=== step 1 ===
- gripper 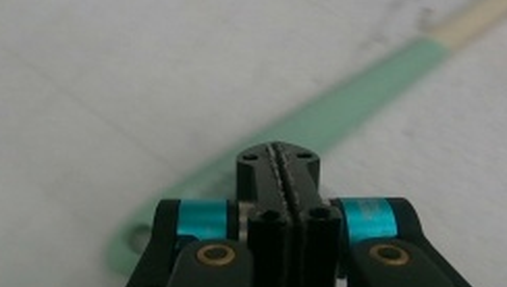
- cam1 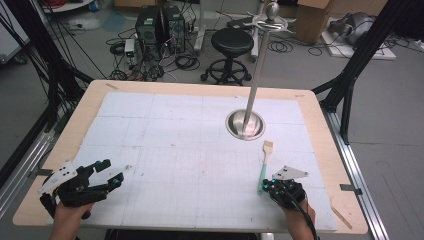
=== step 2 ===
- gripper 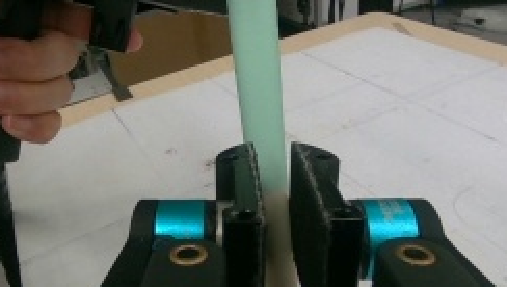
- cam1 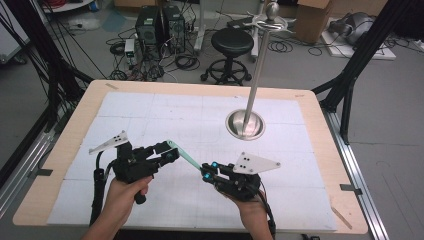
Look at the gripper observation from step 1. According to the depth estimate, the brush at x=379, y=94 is 13.2 centimetres from the camera.
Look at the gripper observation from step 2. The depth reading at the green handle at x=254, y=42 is 10.6 centimetres.
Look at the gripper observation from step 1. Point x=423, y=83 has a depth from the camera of 13.5 centimetres.
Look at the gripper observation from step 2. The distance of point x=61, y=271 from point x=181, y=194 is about 10.7 centimetres.
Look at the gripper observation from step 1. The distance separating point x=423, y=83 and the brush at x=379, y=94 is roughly 1.4 centimetres.
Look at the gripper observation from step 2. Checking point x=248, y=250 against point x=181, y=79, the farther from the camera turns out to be point x=181, y=79.
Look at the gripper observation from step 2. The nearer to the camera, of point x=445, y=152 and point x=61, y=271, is point x=61, y=271.
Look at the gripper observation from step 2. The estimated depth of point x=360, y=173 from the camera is 36.0 centimetres.
